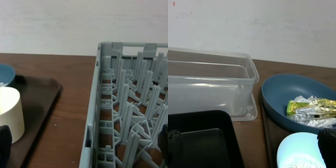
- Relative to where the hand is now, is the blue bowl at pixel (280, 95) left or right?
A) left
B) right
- B)
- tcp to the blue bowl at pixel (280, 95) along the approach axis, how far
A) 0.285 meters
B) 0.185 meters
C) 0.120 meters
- A)
